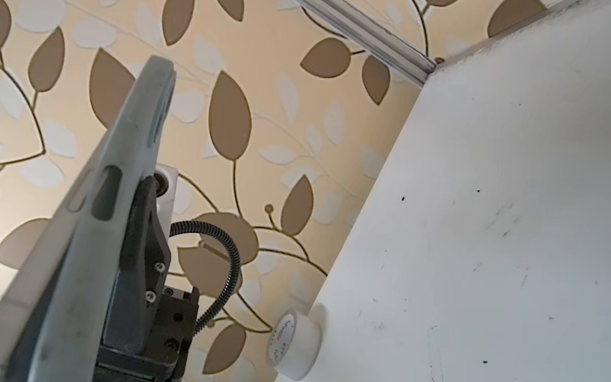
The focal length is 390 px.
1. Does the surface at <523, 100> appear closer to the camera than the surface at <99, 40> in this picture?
yes
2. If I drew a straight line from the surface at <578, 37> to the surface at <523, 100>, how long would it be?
The distance is about 2.8 inches.
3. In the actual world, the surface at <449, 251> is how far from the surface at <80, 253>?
That's roughly 17.8 inches.
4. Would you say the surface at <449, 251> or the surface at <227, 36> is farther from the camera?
The surface at <227, 36>, I'd say.
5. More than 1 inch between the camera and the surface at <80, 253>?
yes
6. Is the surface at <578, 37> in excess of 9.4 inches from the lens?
yes
